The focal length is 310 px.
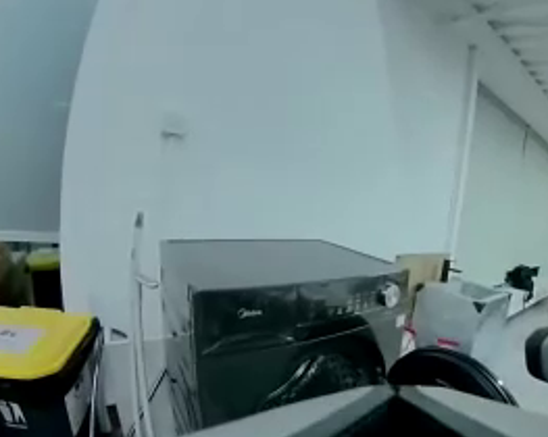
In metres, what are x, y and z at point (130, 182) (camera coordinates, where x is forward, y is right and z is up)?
(1.184, -0.524, 0.131)

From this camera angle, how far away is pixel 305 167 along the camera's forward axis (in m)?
1.482

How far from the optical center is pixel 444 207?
6.759ft

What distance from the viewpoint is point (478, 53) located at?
1.967 metres

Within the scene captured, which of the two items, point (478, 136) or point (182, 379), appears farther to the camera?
point (478, 136)

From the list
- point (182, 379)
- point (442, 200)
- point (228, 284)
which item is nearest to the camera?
point (228, 284)

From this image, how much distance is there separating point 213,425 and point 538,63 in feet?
11.360

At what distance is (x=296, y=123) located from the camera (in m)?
1.432

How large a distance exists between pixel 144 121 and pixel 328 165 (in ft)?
2.715

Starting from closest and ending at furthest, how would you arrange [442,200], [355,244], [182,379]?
[182,379]
[355,244]
[442,200]

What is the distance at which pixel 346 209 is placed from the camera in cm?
162.3

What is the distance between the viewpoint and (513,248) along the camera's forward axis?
3111 millimetres

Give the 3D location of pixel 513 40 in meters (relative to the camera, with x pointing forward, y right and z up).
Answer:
(1.915, 1.865, 1.585)

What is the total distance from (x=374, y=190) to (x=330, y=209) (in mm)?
316

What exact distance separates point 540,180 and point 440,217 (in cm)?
281.9

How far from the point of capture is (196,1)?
115.7 cm

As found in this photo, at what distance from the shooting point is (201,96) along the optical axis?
1.242m

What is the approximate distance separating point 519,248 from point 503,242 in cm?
64.7

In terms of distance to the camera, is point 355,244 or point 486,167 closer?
point 355,244

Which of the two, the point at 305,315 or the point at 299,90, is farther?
the point at 299,90

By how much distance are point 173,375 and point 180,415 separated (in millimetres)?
134

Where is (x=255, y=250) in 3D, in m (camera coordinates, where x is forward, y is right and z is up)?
(0.968, -0.057, -0.096)

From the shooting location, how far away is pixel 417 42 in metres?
1.697
